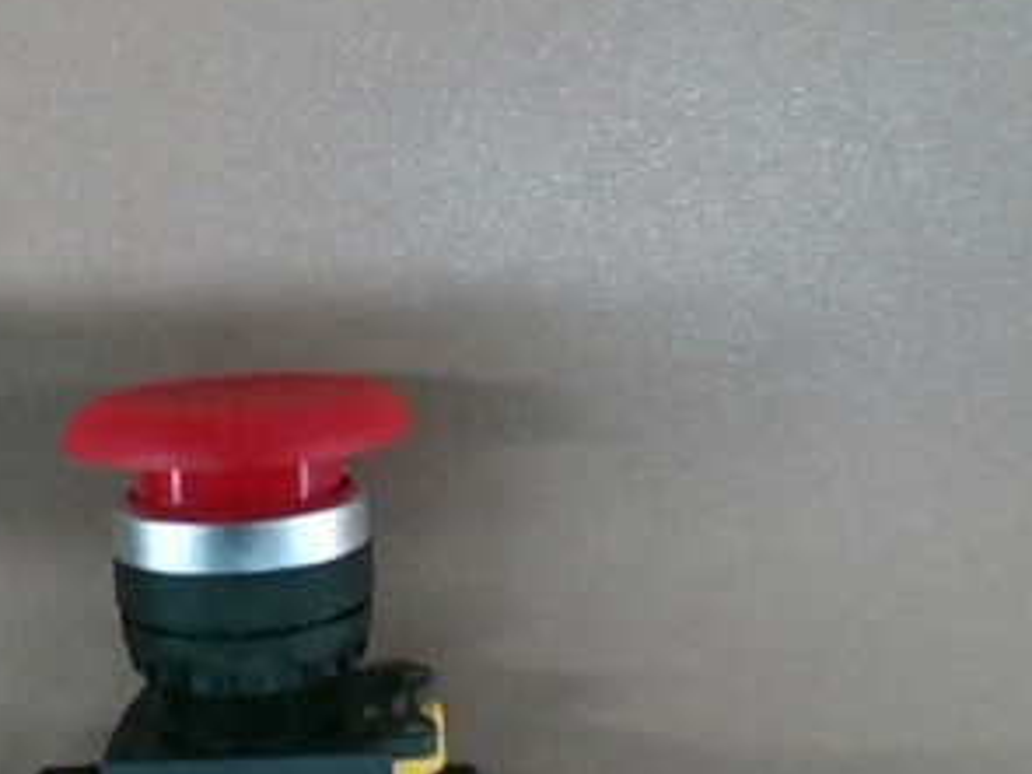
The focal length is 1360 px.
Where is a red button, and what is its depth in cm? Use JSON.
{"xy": [232, 446], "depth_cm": 15.1}
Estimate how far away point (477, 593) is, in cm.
17.2
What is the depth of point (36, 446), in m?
0.174
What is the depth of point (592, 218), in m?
0.168
